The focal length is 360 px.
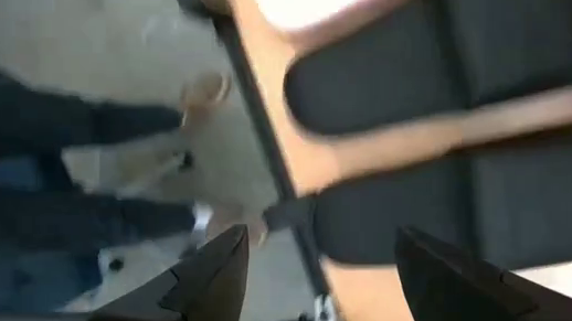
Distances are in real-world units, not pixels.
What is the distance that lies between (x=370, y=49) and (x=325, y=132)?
7.7 centimetres

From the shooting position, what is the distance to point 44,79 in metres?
1.668

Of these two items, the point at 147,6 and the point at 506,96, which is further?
the point at 147,6

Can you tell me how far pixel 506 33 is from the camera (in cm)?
24.0

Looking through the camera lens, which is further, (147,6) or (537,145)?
(147,6)

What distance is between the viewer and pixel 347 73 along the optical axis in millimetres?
295

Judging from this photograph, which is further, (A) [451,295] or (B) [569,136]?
(B) [569,136]

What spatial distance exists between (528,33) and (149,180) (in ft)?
4.430

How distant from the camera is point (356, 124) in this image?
0.982 feet

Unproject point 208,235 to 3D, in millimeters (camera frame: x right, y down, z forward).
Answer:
(-256, 247, 1161)

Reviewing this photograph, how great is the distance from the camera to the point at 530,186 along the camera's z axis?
0.253 m

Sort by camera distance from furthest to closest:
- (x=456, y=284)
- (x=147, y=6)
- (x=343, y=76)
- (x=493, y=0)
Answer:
(x=147, y=6) > (x=343, y=76) > (x=493, y=0) > (x=456, y=284)

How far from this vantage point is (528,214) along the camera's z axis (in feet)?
0.832

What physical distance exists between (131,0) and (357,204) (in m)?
1.450

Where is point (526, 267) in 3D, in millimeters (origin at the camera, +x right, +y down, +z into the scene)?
(177, 79, 256)

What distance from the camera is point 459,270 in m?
0.072

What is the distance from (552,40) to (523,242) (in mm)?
140

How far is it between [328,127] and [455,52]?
11.1 centimetres

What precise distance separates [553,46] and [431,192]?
128 mm

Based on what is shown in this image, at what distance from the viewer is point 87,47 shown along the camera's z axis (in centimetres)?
154.0

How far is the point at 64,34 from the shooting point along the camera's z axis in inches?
62.55

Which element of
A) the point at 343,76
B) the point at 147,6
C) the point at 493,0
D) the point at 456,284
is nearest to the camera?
the point at 456,284

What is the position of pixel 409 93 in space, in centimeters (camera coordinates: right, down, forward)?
(9.5, -5.2, 27.7)
